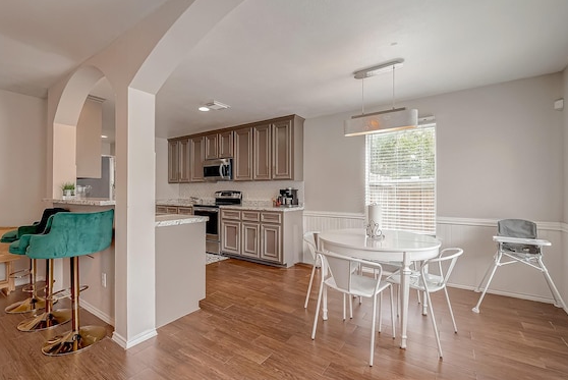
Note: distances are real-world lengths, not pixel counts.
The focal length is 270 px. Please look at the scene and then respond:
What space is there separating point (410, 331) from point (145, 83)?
3107 millimetres

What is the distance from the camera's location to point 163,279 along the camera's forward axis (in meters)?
2.50

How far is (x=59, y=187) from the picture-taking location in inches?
122

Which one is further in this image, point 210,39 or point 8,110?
point 8,110

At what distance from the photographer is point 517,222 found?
317 cm

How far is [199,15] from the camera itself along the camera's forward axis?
1.74m

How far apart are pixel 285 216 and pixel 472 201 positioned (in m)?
2.56

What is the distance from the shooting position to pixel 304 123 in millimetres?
4884

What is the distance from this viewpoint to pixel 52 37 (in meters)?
2.17

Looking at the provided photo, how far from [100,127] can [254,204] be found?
292 cm

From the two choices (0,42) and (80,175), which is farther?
(80,175)

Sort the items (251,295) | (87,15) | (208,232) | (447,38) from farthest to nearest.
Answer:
1. (208,232)
2. (251,295)
3. (447,38)
4. (87,15)

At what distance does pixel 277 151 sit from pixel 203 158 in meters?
2.03

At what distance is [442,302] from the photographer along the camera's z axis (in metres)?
3.13

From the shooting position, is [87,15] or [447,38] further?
[447,38]

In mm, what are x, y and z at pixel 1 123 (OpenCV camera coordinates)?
(-3520, -824, 3237)

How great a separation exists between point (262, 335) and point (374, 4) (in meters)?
2.67

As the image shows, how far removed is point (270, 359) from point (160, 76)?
234 cm

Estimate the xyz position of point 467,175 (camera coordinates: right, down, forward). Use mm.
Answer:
(2327, -181, 3560)

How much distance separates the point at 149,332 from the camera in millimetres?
2249

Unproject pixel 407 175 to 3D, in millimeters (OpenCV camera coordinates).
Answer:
(1767, -204, 3985)

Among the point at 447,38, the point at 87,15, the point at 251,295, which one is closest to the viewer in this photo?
the point at 87,15

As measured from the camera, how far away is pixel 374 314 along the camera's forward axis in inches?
75.6
